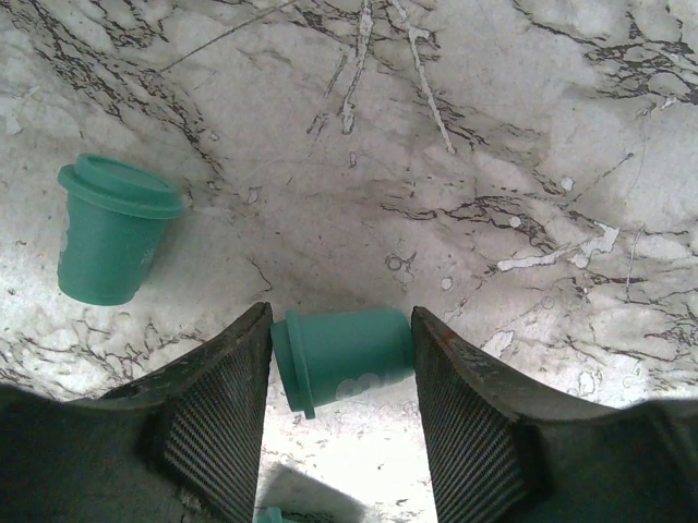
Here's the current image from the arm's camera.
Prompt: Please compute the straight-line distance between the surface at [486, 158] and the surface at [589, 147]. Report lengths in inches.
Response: 1.5 inches

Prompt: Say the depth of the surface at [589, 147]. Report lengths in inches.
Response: 6.2 inches

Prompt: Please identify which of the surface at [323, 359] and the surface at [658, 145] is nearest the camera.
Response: the surface at [323, 359]

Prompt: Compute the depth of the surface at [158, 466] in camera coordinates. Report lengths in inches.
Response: 2.4 inches

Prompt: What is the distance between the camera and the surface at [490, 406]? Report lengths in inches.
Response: 2.6 inches

